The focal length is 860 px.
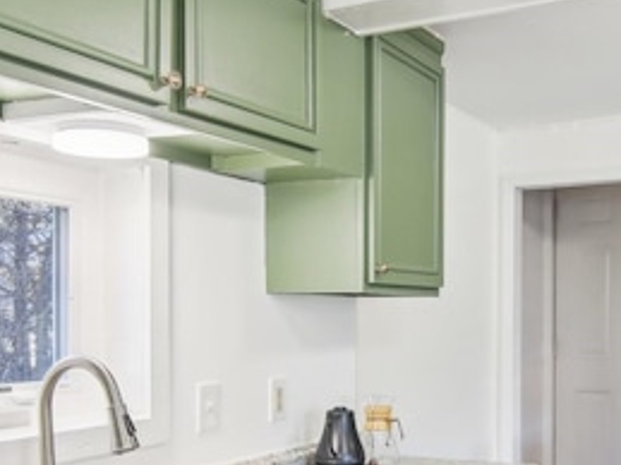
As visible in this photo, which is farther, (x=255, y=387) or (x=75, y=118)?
(x=255, y=387)

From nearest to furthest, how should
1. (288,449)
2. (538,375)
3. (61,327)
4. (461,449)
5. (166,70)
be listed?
(166,70) → (61,327) → (288,449) → (461,449) → (538,375)

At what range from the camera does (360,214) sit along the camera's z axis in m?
2.35

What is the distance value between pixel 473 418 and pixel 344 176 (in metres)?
1.78

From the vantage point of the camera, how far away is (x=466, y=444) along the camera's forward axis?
3.62m

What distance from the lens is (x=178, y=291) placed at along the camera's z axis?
7.13ft

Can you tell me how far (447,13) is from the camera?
7.14ft

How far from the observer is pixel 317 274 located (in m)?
2.39

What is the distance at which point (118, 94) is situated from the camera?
1.64 m

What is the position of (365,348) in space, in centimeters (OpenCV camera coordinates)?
(19, 40, 290)

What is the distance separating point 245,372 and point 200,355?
19 cm

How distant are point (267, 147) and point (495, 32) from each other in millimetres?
1042

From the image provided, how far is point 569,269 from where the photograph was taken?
4779mm

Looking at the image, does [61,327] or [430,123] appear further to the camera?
[430,123]

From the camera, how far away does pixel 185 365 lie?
2.17m

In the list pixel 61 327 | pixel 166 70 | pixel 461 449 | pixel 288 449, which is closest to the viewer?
pixel 166 70

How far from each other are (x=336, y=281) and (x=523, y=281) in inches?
88.1

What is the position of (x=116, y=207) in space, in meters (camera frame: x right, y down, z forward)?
(-0.46, -0.05, 2.15)

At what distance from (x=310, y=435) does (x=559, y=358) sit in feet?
8.65

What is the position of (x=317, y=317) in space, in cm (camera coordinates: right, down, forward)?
(3, 26, 266)

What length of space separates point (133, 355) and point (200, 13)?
2.62ft

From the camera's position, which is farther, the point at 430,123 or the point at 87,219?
the point at 430,123

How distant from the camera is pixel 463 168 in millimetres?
3750
